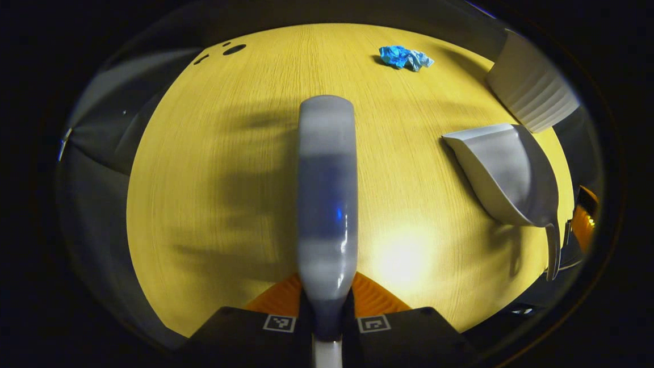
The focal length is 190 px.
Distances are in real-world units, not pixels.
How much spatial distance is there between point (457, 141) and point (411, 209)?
0.10 metres

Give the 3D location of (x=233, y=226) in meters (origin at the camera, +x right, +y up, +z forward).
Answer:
(-0.086, -0.044, 0.147)

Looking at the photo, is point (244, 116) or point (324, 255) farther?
point (244, 116)

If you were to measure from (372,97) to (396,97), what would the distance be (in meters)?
0.03

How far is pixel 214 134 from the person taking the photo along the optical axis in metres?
0.17

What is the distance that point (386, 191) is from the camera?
6.22 inches

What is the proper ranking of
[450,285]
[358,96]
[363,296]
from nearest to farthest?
1. [363,296]
2. [450,285]
3. [358,96]

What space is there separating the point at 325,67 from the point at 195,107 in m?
0.20

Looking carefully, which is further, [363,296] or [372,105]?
[372,105]

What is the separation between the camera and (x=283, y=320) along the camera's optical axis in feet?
0.20

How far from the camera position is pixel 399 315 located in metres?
0.06

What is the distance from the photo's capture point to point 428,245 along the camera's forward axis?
144 millimetres

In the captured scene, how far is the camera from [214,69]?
0.709 ft

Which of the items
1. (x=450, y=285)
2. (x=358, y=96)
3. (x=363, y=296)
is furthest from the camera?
(x=358, y=96)

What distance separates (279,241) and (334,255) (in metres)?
0.07

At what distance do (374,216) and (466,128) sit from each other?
18.9 centimetres

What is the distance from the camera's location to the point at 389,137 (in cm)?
17.2

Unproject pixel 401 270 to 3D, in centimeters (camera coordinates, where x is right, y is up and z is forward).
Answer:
(6.8, -8.9, 13.8)

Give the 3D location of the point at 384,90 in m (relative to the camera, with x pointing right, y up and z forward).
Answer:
(0.071, 0.135, 0.192)

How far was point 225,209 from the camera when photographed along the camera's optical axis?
152 mm

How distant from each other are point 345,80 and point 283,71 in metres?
0.09

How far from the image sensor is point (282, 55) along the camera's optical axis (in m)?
0.22

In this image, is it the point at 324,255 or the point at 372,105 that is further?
the point at 372,105
